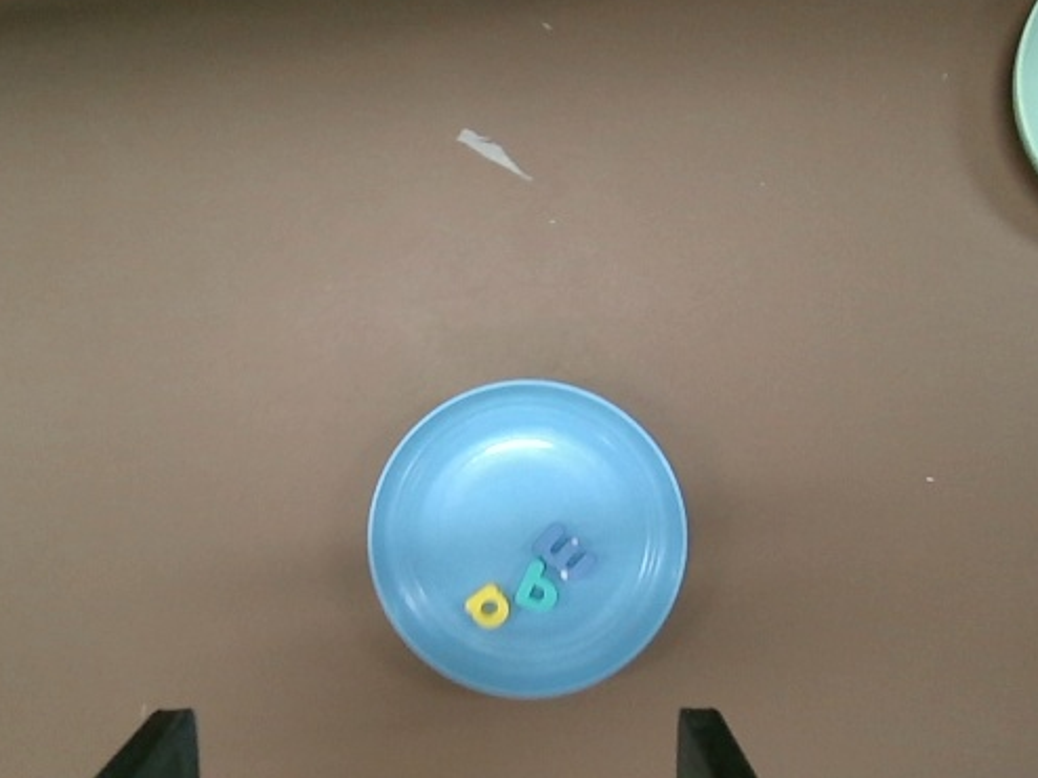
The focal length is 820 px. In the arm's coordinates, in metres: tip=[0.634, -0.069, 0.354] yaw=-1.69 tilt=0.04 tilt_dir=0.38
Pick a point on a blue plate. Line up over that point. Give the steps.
Blue plate: pixel (511, 461)
Spot straight below the gripper: (486, 484)
Offset right in the image ≈ 0.016 m
Offset up in the image ≈ 0.014 m
Image right, in the arm's axes = (cos(yaw), sin(yaw)) = (cos(-1.69), sin(-1.69)) = (-0.119, -0.993)
Image up, in the arm's axes = (-sin(yaw), cos(yaw)) = (0.993, -0.119)
Move = offset right × image right + offset up × image up = 0.016 × (-0.119, -0.993) + 0.014 × (0.993, -0.119) = (0.012, -0.018) m
Goal = tip + move = (0.634, -0.069) + (0.012, -0.018) = (0.646, -0.087) m
Length of the move = √(0.012² + (-0.018)²) = 0.022 m
Lined up before moving (within 0.02 m)? 0.022 ≥ 0.02, so no
